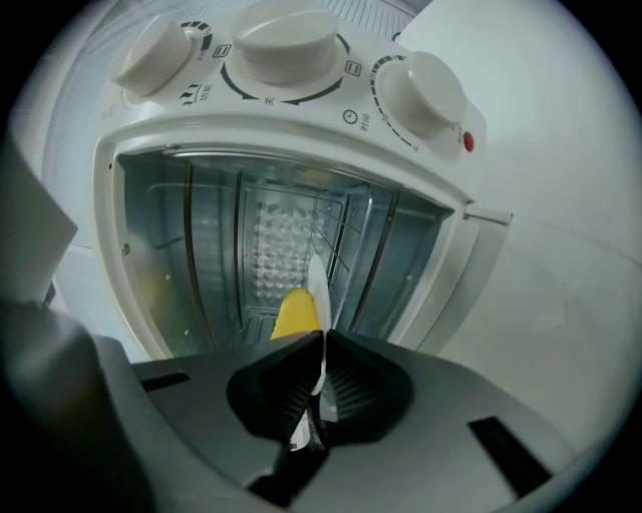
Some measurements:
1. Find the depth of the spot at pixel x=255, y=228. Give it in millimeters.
293 mm from the camera.
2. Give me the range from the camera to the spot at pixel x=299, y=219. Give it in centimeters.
About 30.5 cm from the camera.
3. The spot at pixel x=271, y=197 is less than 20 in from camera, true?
Yes.
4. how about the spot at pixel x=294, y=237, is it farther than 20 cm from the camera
Yes.
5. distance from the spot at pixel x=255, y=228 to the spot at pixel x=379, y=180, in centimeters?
I get 27.6 cm.
